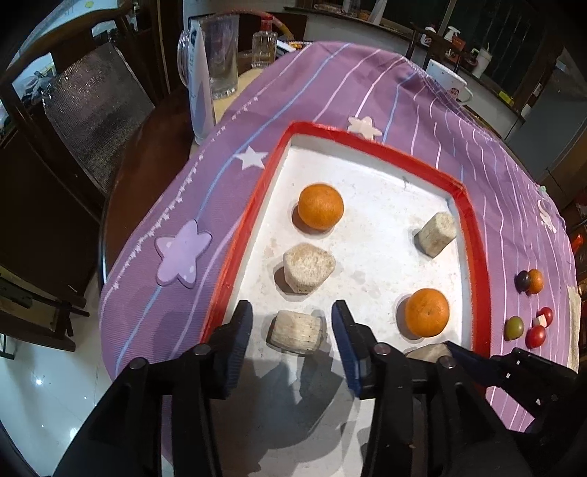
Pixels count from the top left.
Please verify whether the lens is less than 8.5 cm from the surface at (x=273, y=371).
No.
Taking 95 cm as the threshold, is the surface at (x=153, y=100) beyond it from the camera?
No.
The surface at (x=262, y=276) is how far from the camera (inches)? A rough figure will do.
~6 in.
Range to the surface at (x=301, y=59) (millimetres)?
~256 mm.
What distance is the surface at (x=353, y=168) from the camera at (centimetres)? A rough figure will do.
~21 cm.
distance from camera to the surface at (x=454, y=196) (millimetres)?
~202 mm.
